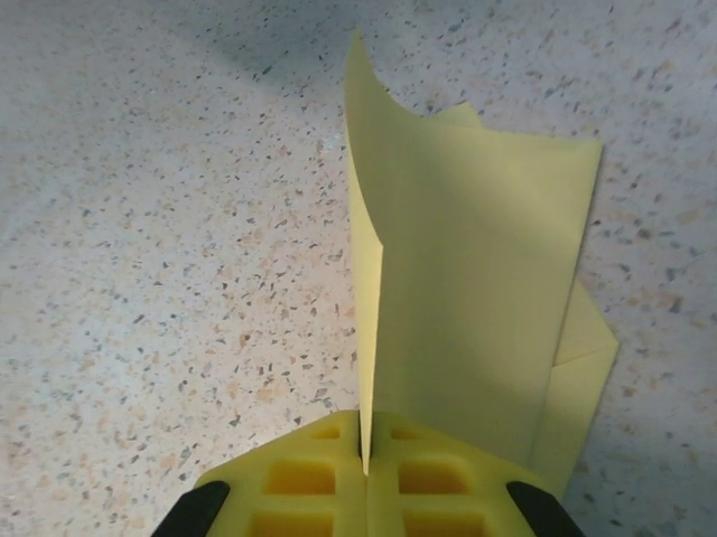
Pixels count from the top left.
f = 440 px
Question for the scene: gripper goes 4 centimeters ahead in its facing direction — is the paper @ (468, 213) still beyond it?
Yep.
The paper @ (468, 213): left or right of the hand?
Right.
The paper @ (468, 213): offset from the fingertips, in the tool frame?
3.1 centimeters right; 3.0 centimeters up; 5.8 centimeters forward.
